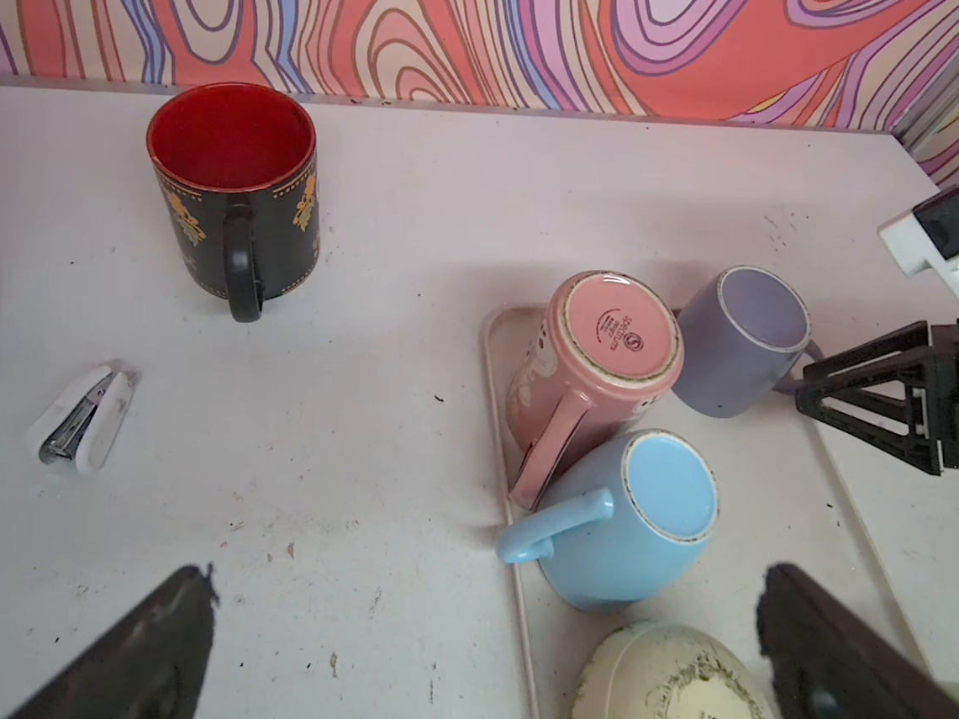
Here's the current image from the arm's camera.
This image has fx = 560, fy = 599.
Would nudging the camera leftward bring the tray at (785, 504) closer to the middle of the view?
no
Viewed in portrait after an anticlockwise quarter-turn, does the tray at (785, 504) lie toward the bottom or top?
top
